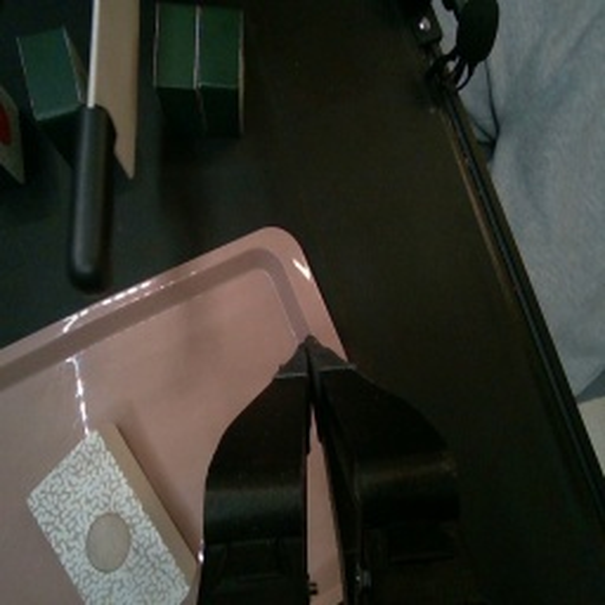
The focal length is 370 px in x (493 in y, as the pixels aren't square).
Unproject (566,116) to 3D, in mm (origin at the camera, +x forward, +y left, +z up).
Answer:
(473, -338, 182)

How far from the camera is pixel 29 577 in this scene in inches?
7.02

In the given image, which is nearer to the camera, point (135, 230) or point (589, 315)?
point (135, 230)

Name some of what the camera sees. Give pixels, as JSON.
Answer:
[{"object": "sushi roll", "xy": [105, 532]}, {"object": "pink cutting board", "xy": [190, 332]}]

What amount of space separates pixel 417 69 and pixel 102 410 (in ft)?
0.834

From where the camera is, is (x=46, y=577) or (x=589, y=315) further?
(x=589, y=315)

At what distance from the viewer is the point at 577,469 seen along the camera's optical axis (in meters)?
0.239

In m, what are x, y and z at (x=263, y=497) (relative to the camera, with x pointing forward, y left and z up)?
(0.070, 0.008, -0.027)

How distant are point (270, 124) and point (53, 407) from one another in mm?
172

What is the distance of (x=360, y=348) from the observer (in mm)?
225

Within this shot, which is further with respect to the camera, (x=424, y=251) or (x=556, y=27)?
(x=556, y=27)

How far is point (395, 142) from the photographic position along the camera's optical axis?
24.5cm

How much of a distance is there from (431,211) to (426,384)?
0.276 feet

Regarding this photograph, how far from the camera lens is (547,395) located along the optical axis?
24.0cm

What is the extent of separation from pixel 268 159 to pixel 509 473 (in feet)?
0.686

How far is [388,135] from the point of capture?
0.803ft

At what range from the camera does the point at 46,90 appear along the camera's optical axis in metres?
0.176

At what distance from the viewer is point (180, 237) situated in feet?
0.710
